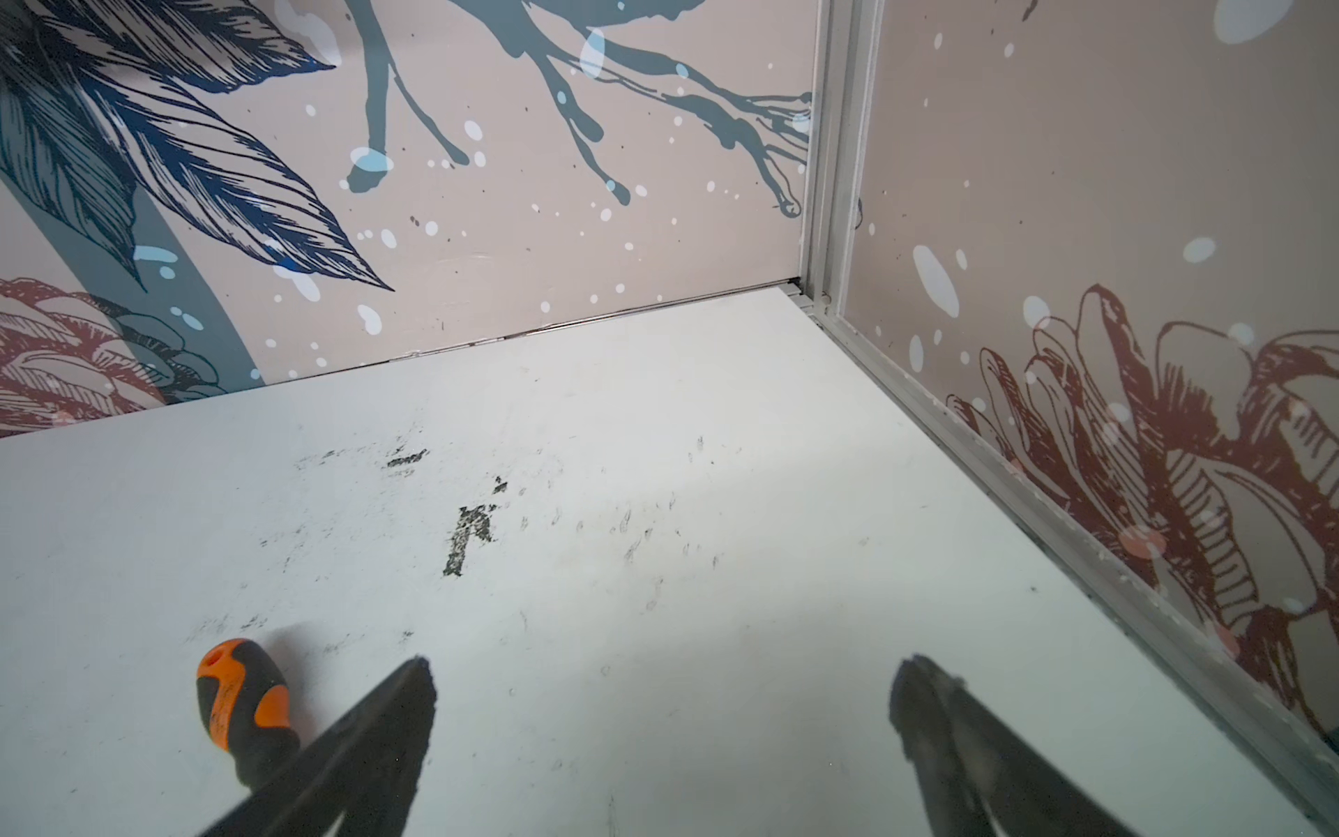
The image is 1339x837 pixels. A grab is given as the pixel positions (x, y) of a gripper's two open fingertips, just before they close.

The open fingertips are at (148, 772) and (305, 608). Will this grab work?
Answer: Yes

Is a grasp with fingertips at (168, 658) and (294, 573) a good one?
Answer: No

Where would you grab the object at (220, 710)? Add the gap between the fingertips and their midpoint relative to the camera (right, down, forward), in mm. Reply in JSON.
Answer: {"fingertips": [[190, 770], [322, 671]], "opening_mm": 48, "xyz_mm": [-169, 119, 195]}

